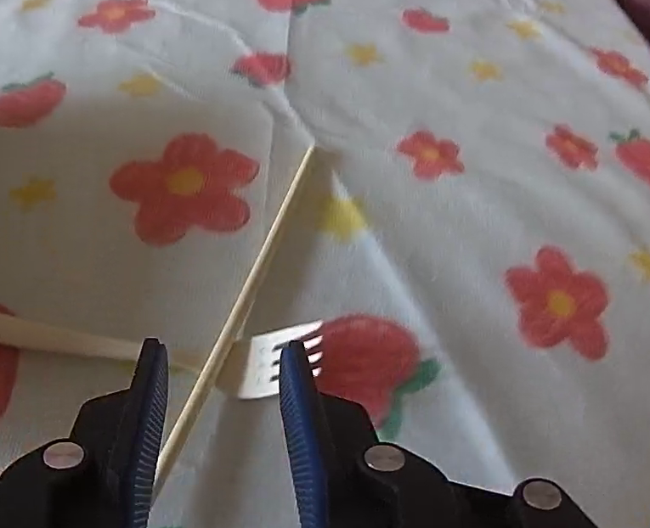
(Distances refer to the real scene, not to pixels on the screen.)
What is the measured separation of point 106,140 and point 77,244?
0.067 metres

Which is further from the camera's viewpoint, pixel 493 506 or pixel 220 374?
pixel 220 374

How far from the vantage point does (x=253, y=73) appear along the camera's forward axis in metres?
0.288

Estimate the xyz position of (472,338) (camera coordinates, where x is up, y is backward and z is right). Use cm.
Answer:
(-3.0, -20.4, 6.0)

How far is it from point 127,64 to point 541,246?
255 mm

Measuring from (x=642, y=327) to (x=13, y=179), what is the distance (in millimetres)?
316

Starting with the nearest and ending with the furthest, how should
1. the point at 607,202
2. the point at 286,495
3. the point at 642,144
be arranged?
the point at 286,495, the point at 607,202, the point at 642,144

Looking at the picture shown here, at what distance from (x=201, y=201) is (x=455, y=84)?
6.81 inches

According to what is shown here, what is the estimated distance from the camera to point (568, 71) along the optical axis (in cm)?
32.8

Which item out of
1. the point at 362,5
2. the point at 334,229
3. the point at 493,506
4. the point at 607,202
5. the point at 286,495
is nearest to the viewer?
the point at 493,506

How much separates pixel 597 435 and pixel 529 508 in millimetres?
144

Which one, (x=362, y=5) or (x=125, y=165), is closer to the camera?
(x=125, y=165)

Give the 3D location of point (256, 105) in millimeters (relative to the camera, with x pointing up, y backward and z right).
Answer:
(85, -270, -35)

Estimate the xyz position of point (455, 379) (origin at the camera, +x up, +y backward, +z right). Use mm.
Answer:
(-44, -194, 51)

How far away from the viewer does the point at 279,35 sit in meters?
0.313

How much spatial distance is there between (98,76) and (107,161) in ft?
0.255

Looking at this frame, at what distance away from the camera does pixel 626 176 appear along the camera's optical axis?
0.893 feet

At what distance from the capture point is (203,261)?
0.212 meters

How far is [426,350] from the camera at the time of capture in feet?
0.655

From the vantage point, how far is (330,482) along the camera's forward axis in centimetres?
7.6

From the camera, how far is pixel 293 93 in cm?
27.9

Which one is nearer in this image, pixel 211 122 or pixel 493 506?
pixel 493 506

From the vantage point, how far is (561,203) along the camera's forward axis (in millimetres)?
252
